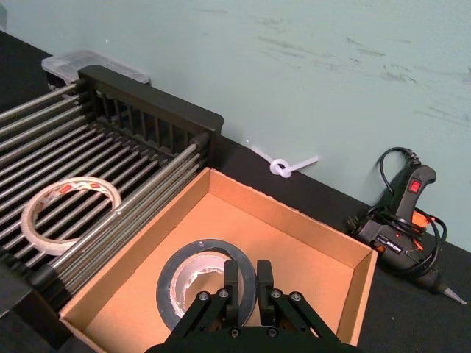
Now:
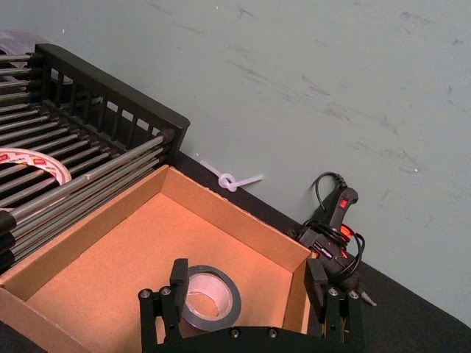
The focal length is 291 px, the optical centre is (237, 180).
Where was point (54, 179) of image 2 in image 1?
[109, 200]
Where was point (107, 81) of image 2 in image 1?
[140, 92]
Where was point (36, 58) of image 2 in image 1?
[81, 84]
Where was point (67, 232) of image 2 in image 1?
[113, 260]
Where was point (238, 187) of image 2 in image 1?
[293, 172]
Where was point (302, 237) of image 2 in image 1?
[363, 230]
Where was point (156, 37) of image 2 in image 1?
[182, 27]
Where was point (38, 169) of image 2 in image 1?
[96, 192]
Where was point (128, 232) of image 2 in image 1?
[177, 242]
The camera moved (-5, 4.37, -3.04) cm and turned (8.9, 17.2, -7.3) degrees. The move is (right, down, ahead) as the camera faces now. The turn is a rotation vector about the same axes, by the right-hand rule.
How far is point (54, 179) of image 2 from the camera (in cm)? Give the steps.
In image 1: (109, 200)
Lens distortion: small
Corrected for the turn = (109, 200) rotated by (-8.9, -17.2, 7.3) degrees = (-25, 229)
Parallax in x = -25 - 54 = -79 px
Pixels from centre = -25 - 237 = -262 px
Depth = (focal length * move right - pixels from centre * move ahead) / parallax = (291 * (-5) - (-262) * (-3.04)) / (-79) = (-1455 - 796.48) / (-79) = -2251.48 / (-79) = 28.5 cm
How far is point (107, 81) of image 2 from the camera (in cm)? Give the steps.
In image 1: (140, 92)
Lens distortion: small
Corrected for the turn = (140, 92) rotated by (-8.9, -17.2, 7.3) degrees = (47, 111)
Parallax in x = 47 - 107 = -60 px
Pixels from centre = 47 - 237 = -190 px
Depth = (focal length * move right - pixels from centre * move ahead) / parallax = (291 * (-5) - (-190) * (-3.04)) / (-60) = (-1455 - 577.6) / (-60) = -2032.6 / (-60) = 33.9 cm
